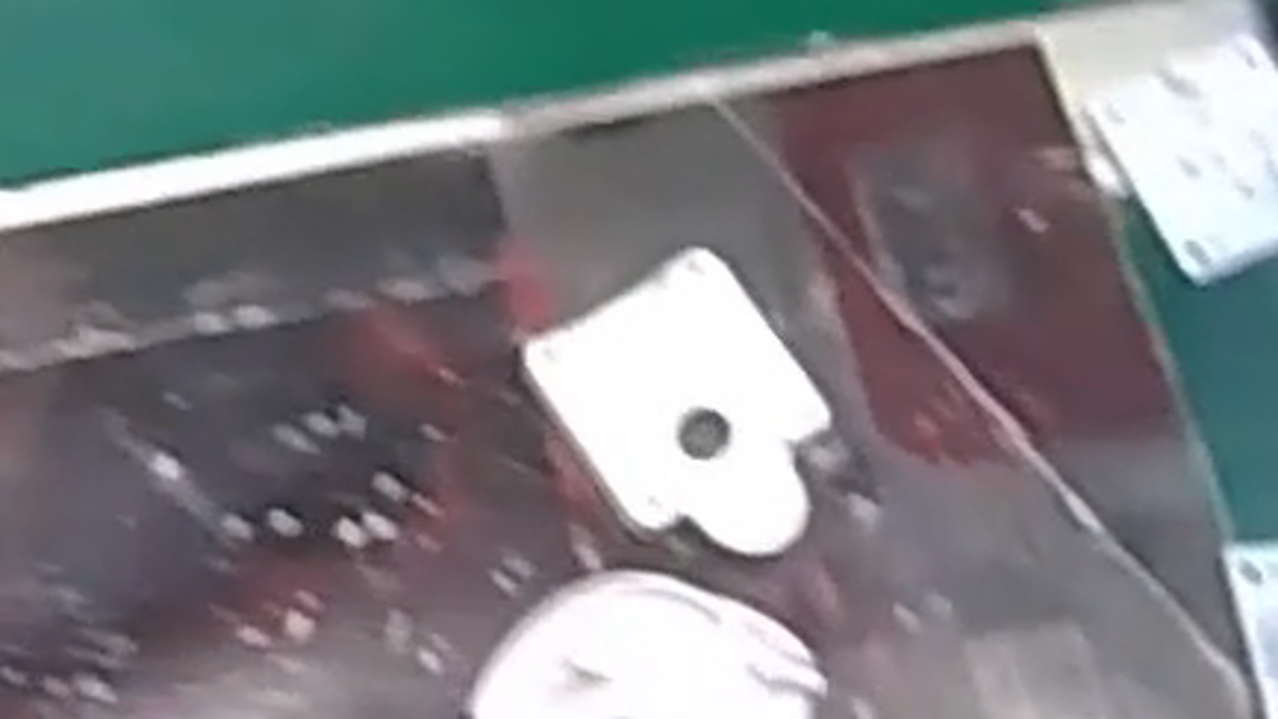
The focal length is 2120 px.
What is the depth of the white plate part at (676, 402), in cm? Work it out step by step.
Edges: (613, 298), (789, 551)
Actual size ≈ 5.9 cm
Size in the image = √((789 − 613)² + (551 − 298)²) = 308 px
Depth = focal length × actual size ÷ size in the image = 2120 × 5.9 ÷ 308 = 40.6 cm
